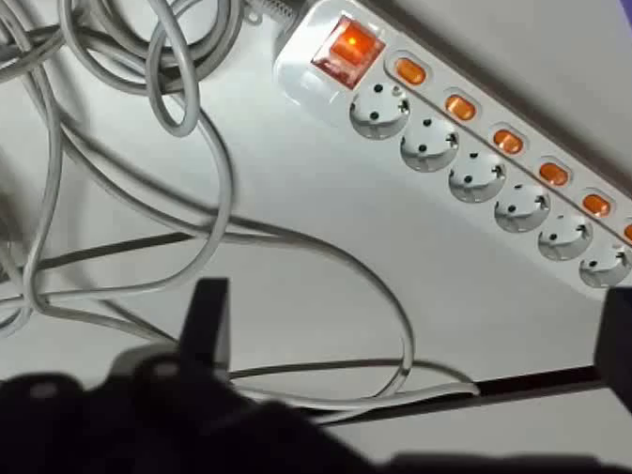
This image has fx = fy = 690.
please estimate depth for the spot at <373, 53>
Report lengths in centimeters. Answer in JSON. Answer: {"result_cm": 42.8}
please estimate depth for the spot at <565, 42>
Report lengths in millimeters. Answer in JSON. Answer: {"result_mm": 466}
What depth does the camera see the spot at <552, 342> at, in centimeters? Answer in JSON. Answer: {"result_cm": 60.3}
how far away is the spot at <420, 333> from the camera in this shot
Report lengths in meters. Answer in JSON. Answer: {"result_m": 0.592}
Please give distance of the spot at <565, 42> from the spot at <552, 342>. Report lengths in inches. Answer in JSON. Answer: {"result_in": 10.3}
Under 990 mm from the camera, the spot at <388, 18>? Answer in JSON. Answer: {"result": true}
